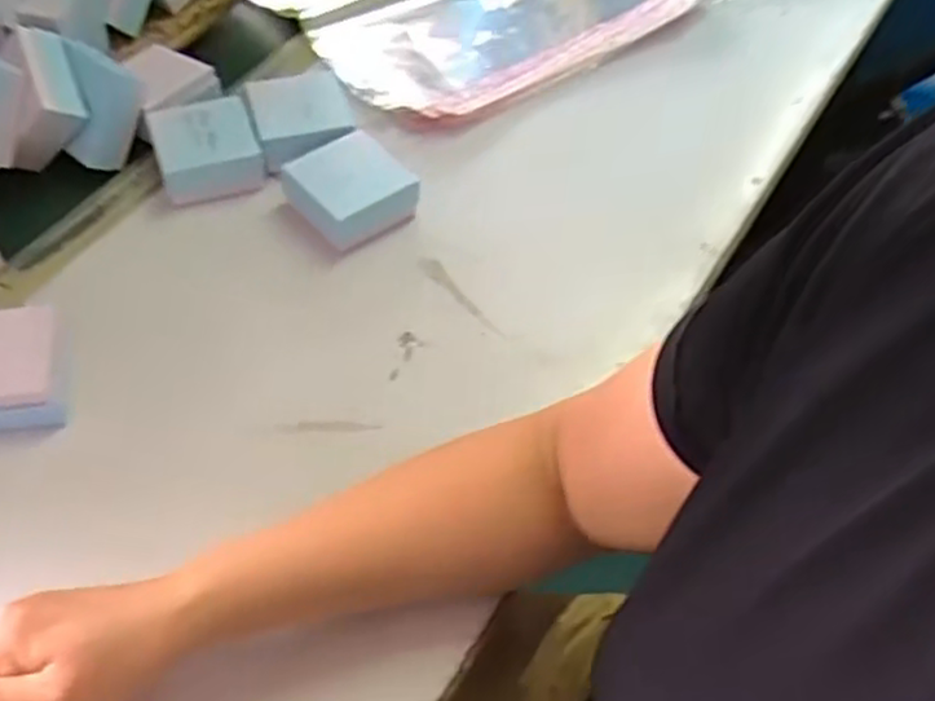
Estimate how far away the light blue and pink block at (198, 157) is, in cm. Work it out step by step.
Edge pixels: (156, 162), (257, 139)
True size: about 8.2 cm
Size in the image = sqrt((257 - 156)^2 + (162 - 139)^2) = 104 px
Focal length: about 850 px
Distance from the camera = focal length * true size / size in the image = 850 * 8.2 / 104 = 67.0 cm
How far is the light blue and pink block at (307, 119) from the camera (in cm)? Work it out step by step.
Edge pixels: (253, 128), (348, 97)
True size: about 8.0 cm
Size in the image = sqrt((348 - 253)^2 + (128 - 97)^2) = 100 px
Distance from the camera = focal length * true size / size in the image = 850 * 8.0 / 100 = 68.0 cm
